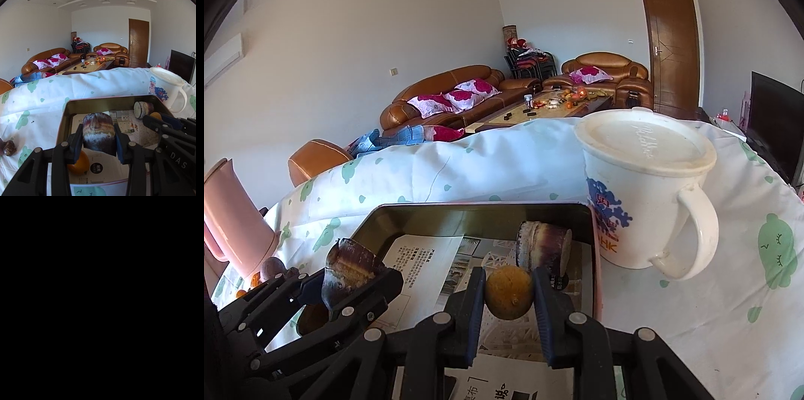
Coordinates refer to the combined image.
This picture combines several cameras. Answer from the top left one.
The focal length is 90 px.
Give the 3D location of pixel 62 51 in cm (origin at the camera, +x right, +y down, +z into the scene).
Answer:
(-127.6, -171.5, 290.8)

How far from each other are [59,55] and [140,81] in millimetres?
2924

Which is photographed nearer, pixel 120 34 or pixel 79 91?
pixel 79 91

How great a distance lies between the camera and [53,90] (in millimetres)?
230

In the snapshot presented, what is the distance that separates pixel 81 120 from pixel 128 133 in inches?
3.85

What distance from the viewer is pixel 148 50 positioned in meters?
3.264

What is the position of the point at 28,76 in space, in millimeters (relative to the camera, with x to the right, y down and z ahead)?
(-1083, -362, 1107)

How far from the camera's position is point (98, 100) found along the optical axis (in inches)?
7.17

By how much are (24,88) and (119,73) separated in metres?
0.303

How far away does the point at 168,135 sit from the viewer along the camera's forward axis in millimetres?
64

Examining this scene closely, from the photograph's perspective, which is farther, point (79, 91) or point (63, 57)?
point (63, 57)

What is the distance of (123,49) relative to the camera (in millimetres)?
3176

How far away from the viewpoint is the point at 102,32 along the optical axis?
331.7 centimetres

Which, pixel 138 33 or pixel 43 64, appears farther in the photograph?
pixel 138 33

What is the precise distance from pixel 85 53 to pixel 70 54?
2.325ft

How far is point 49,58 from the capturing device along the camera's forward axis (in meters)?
2.285

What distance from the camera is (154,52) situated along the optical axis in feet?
8.985
